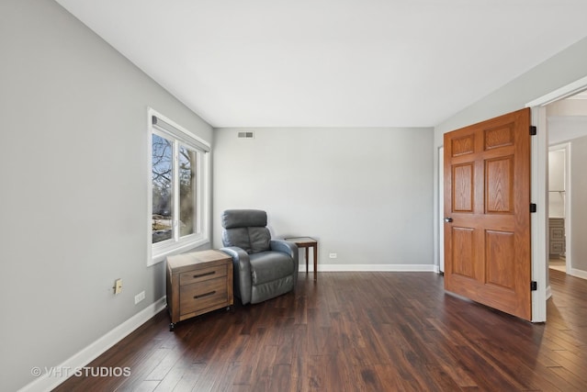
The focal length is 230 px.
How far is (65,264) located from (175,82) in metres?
1.94

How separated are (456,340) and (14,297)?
309 cm

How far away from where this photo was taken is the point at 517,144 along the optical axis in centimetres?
236

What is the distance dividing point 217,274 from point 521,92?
3663 mm

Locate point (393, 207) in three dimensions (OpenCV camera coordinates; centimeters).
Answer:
(173, 21, 404)

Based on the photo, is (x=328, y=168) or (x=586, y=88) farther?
(x=328, y=168)

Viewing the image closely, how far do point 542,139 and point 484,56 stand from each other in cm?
102

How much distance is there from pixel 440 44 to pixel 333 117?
5.80 ft

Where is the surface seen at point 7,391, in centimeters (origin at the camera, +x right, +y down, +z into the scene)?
(-151, 103, 124)

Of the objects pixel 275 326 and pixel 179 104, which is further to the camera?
pixel 179 104

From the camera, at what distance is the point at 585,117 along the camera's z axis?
306cm

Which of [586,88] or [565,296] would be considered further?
[565,296]

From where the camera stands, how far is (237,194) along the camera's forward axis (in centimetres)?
404

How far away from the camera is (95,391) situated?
147cm

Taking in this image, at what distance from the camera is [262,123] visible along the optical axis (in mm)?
3888

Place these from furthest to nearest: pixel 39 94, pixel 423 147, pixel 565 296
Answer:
pixel 423 147, pixel 565 296, pixel 39 94

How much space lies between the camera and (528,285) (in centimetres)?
226

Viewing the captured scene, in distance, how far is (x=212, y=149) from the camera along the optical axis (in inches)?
160

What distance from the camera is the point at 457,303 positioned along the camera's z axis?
2743 mm

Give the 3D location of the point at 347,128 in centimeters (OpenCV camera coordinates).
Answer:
(94, -118, 407)

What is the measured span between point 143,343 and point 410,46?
331 cm

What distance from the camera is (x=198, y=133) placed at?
3523 millimetres

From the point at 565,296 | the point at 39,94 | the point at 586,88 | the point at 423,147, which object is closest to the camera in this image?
the point at 39,94
